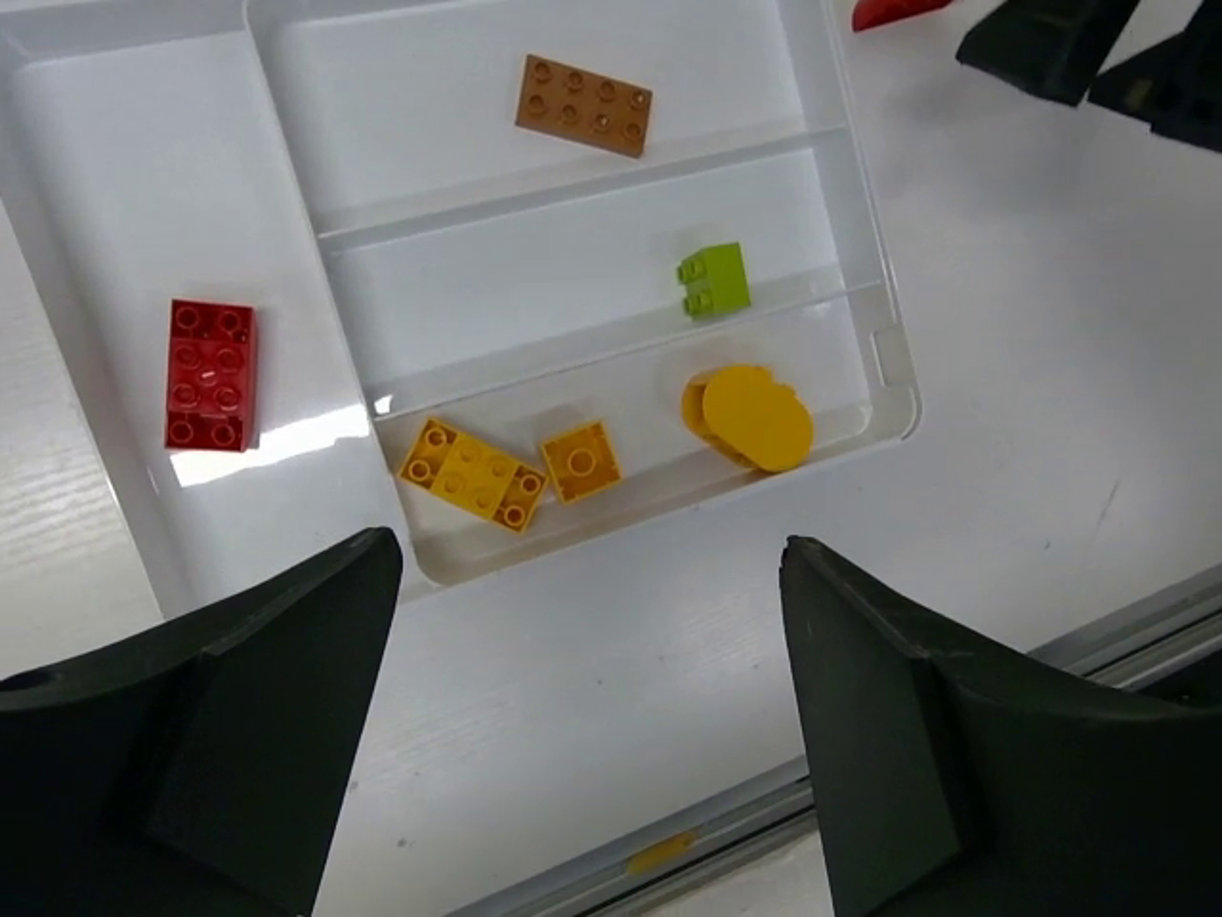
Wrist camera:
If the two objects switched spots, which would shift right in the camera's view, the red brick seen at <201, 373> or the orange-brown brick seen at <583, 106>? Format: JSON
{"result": "the red brick"}

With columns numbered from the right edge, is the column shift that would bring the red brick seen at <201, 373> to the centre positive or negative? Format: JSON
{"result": "negative"}

